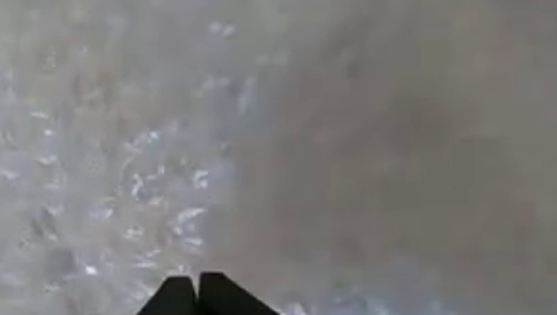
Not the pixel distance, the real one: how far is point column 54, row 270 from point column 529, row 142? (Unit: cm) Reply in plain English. The direct distance between point column 54, row 270 and point column 529, row 142 works out to 9.7 centimetres.
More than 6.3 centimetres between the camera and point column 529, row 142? Yep.
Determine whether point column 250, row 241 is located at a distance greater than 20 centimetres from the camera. Nope.
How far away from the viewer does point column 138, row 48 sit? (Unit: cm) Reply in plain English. The range from the camera to point column 138, row 48 is 14.0 centimetres.
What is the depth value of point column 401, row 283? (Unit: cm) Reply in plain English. From the lens, point column 401, row 283 is about 11.8 centimetres away.
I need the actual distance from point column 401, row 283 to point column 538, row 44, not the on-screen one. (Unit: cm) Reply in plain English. Going straight from point column 401, row 283 to point column 538, row 44 covers 5.0 centimetres.
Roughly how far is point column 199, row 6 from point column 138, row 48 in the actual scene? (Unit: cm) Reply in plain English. A string stretched from point column 199, row 6 to point column 138, row 48 would measure 1.7 centimetres.
